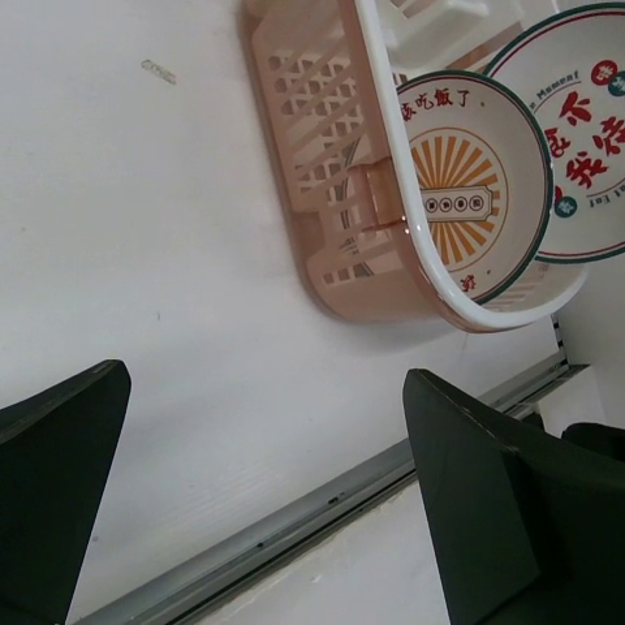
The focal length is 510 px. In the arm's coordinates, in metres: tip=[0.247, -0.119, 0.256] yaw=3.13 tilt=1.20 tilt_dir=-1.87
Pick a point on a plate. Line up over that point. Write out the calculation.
Plate: pixel (479, 146)
Where the gripper would land: (60, 404)
Error right in the image: about 0.261 m
Error up in the image: about 0.208 m
Image right, in the arm's axes = (cos(yaw), sin(yaw)) = (cos(3.13), sin(3.13)) = (-1.000, 0.012)
Image up, in the arm's axes = (-sin(yaw), cos(yaw)) = (-0.012, -1.000)
Move = error right * image right + error up * image up = 0.261 * (-1.000, 0.012) + 0.208 * (-0.012, -1.000) = (-0.263, -0.205) m
New position = tip + move = (0.247, -0.119) + (-0.263, -0.205) = (-0.016, -0.324) m
Distance to move = sqrt((-0.263)^2 + (-0.205)^2) = 0.333 m
Lined up to begin with (within 0.02 m)? 0.333 >= 0.02, so no
